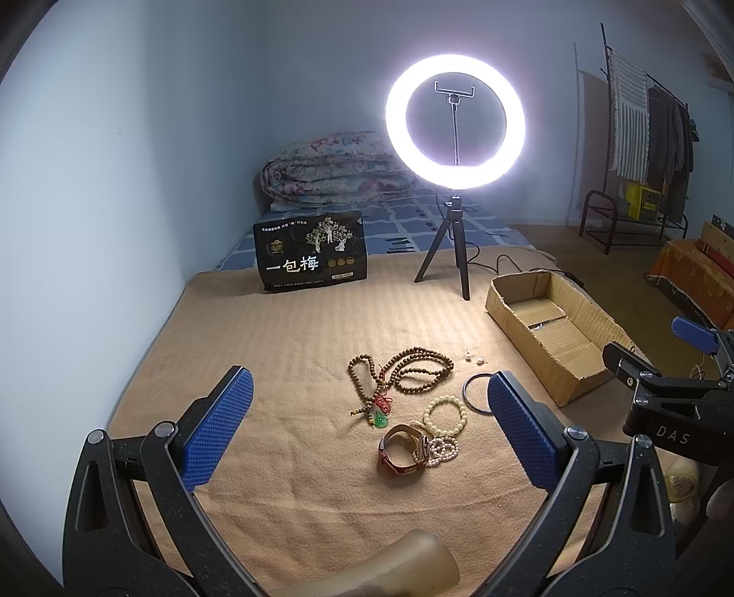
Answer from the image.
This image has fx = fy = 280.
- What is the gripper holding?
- Nothing
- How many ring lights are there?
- There is one ring light.
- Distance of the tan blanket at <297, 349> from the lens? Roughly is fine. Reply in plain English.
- That's 45 cm.
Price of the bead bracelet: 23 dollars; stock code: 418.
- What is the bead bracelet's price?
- 23 dollars
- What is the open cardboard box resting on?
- The tan blanket
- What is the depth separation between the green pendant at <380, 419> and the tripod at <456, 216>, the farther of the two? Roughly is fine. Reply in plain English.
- The tripod at <456, 216> sits 20 cm further back.
